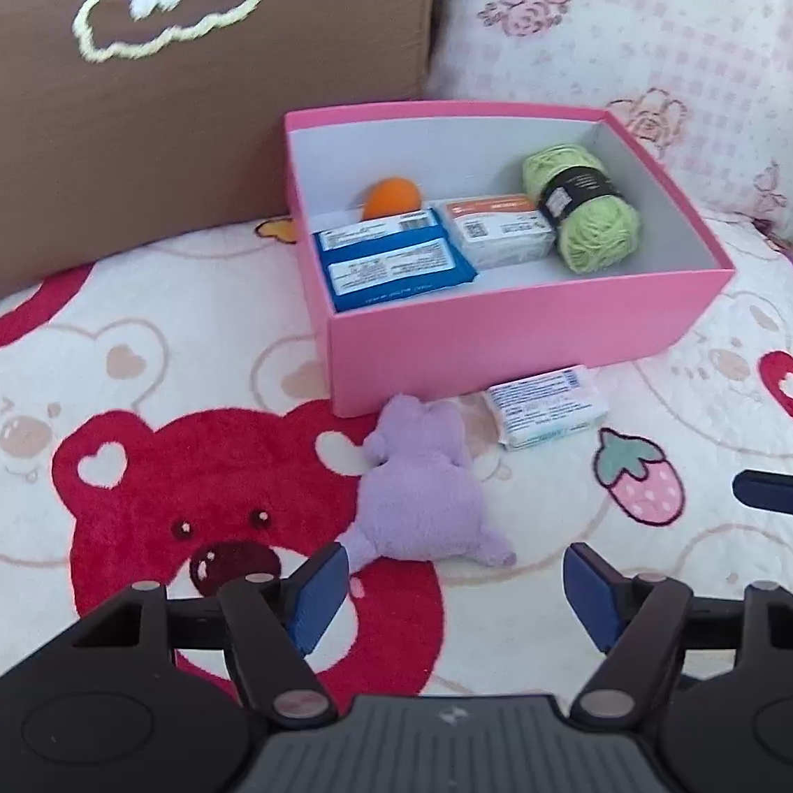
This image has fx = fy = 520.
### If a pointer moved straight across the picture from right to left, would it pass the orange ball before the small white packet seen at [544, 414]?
no

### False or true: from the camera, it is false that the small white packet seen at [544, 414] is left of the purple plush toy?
true

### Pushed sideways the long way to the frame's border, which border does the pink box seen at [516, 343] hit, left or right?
left

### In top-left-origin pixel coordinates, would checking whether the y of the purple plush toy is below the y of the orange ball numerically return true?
no

